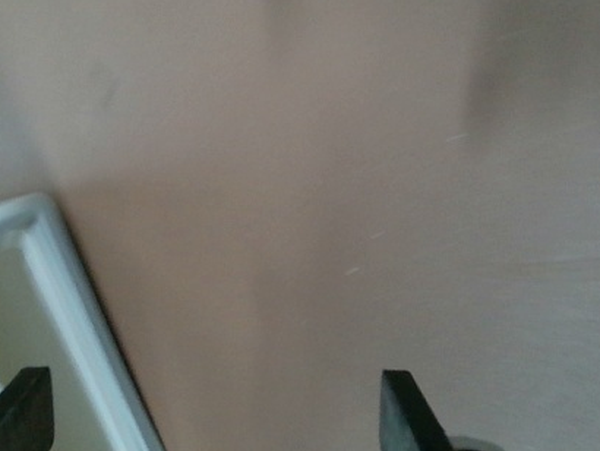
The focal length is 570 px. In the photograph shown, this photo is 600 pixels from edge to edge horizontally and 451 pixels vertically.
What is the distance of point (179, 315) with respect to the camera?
1.187ft

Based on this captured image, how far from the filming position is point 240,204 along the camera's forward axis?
0.30 metres

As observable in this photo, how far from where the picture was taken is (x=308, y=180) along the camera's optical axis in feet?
0.88

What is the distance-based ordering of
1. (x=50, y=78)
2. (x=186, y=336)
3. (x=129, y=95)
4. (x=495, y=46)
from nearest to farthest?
1. (x=495, y=46)
2. (x=129, y=95)
3. (x=50, y=78)
4. (x=186, y=336)

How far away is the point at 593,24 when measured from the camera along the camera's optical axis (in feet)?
0.62

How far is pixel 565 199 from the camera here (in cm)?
21.6

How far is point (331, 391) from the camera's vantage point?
320mm

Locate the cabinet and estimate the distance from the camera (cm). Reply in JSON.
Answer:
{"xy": [51, 268], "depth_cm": 37.6}

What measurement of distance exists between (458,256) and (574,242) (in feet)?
0.15

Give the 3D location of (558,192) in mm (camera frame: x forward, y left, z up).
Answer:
(216, -94, 12)

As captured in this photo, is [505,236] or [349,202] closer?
[505,236]

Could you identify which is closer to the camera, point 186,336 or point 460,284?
point 460,284

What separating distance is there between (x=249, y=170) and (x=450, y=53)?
0.11 m

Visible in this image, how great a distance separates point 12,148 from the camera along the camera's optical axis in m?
0.38

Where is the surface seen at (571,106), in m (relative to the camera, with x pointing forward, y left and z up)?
(0.201, -0.093, 0.042)

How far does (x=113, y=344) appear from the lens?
41.3 cm

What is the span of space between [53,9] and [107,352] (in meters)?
0.24

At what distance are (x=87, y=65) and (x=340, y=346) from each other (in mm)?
211
